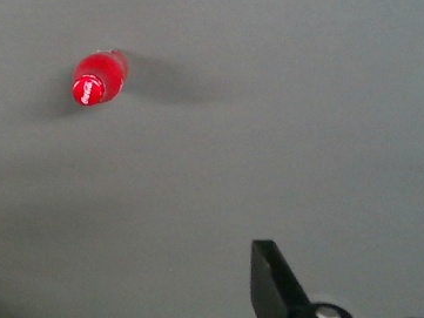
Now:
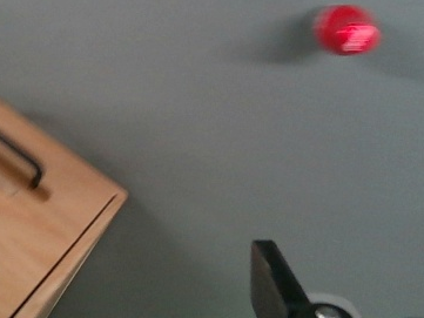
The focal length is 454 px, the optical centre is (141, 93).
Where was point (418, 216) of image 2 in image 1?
[233, 227]
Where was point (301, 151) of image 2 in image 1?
[114, 195]
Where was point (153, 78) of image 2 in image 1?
out of view
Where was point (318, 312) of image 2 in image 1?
on the gripper
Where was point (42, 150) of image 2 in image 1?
out of view
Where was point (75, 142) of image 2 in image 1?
out of view
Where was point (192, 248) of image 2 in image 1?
out of view
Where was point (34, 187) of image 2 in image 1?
out of view
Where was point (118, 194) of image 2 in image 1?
out of view
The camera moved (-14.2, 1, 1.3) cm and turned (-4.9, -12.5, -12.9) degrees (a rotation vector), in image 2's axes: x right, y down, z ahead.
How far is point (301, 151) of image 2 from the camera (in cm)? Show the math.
In image 1: (114, 195)
Lens distortion: small
Without the rotation = (114, 195) rotated by (4.9, 12.5, 12.9) degrees = (195, 158)
Disparity in x = 195 − 301 = -106 px
Pixels from centre = 195 − 141 = 54 px
Depth = (focal length × move right − pixels from centre × move ahead) ÷ disparity = (454 × (-14.2) − 54 × 1.3) ÷ (-106) = (-6446.8 − 70.2) ÷ (-106) = -6517 ÷ (-106) = 61.5 cm
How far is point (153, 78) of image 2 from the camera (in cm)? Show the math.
In image 1: out of view, so can't triangulate
Depth by eye ≈ 63.6 cm
